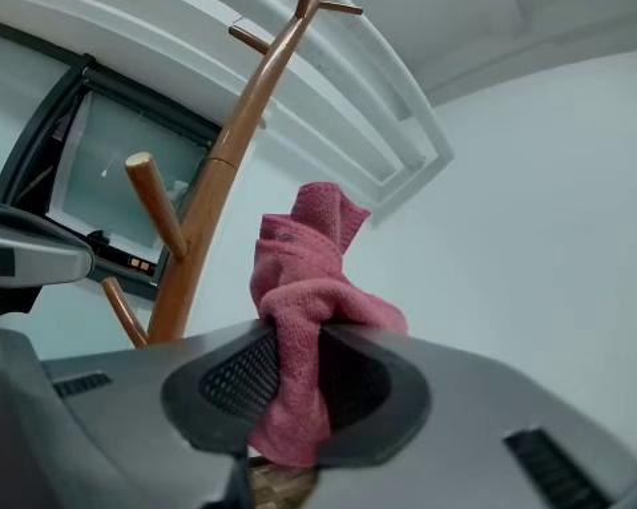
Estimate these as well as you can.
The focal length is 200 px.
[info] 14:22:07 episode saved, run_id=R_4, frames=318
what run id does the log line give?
R_4
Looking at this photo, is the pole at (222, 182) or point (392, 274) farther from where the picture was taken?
point (392, 274)
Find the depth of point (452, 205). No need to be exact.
951 mm
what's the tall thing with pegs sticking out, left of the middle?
it's a wooden stand that looks like a coat rack.
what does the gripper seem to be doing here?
it seems to be holding up a pink cloth, maybe to hang it on the wooden rack.
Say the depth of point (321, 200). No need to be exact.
107 mm
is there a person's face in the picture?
no, there isn't
